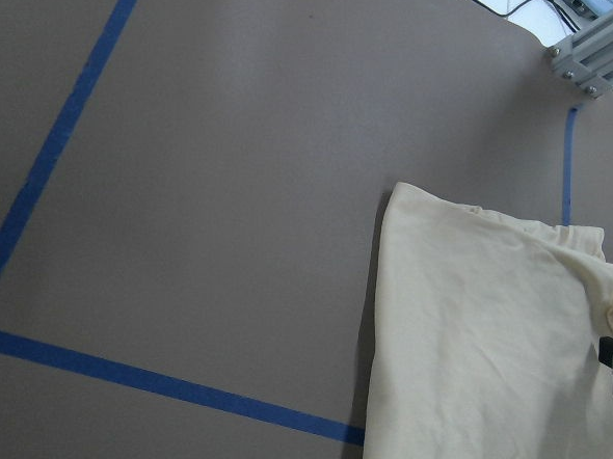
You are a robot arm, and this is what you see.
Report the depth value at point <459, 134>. I'd say 40.6 cm.
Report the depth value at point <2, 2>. I'd say 27.6 cm.
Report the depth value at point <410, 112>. I'd say 38.9 cm.
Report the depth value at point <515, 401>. I'd say 35.2 cm.
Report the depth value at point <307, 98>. I'd say 35.0 cm.
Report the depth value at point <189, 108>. I'd say 30.8 cm.
